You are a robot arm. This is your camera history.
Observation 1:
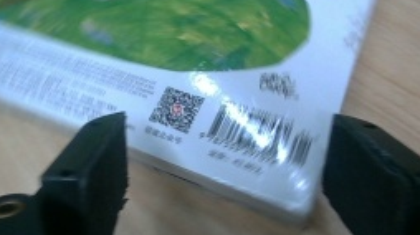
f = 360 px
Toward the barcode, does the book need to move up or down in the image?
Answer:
down
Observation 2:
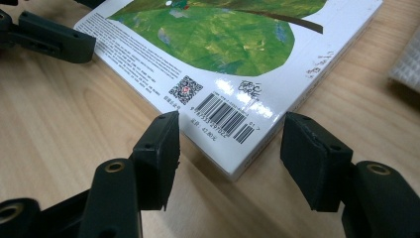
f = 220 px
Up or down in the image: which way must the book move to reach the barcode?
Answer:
down
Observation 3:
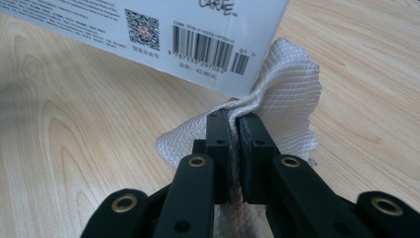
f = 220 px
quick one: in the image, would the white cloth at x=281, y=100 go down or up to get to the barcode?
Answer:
up
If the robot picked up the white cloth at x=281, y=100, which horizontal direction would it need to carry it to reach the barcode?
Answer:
left
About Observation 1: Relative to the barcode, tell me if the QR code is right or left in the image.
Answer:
left
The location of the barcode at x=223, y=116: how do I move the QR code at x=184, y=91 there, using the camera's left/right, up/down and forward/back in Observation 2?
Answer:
right 0.019m; down 0.013m; back 0.017m
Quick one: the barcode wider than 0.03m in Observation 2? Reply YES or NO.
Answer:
NO
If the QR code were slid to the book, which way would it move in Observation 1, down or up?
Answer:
up
